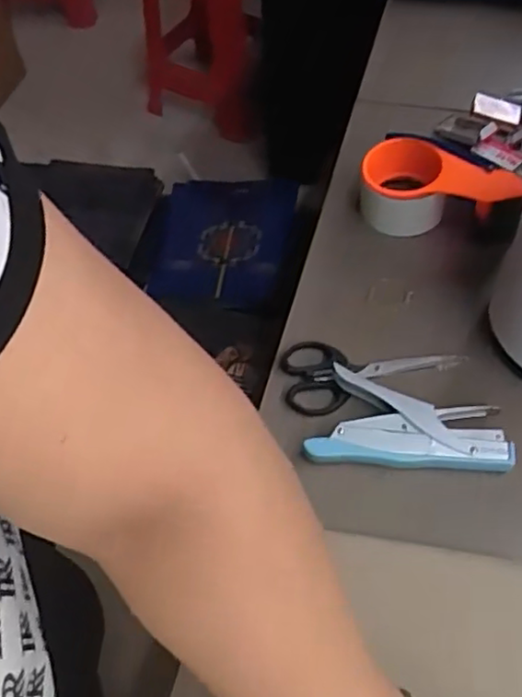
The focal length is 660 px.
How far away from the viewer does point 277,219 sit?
1.634 m

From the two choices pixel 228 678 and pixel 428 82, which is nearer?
pixel 228 678

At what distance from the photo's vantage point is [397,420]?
0.502 m

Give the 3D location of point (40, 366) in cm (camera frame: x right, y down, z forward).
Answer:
(-6.0, 0.5, 18.1)

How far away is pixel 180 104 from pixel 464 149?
1.714m

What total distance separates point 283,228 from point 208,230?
18.5cm

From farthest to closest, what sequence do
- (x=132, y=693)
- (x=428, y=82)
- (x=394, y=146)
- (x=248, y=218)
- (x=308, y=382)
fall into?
1. (x=248, y=218)
2. (x=132, y=693)
3. (x=428, y=82)
4. (x=394, y=146)
5. (x=308, y=382)

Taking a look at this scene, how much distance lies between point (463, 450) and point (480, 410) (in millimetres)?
41

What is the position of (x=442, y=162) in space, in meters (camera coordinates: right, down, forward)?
(0.175, -0.179, 0.630)

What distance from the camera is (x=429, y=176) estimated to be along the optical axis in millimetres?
639

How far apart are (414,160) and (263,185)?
1.077 m

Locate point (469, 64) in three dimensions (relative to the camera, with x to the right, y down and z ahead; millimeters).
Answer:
(348, -474, 1087)

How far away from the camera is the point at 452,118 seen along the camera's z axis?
0.750 metres

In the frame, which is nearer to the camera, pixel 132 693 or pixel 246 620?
pixel 246 620

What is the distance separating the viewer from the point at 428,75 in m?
1.121

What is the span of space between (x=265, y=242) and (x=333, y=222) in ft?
3.205

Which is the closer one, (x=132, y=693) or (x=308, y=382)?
(x=308, y=382)

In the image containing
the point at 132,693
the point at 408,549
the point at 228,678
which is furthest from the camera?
the point at 132,693

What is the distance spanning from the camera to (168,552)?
0.240 m

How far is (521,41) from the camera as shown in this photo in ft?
3.386

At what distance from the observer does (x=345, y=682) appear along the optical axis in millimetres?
292

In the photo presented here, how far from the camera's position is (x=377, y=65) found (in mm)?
1110

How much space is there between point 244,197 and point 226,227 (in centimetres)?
13.5
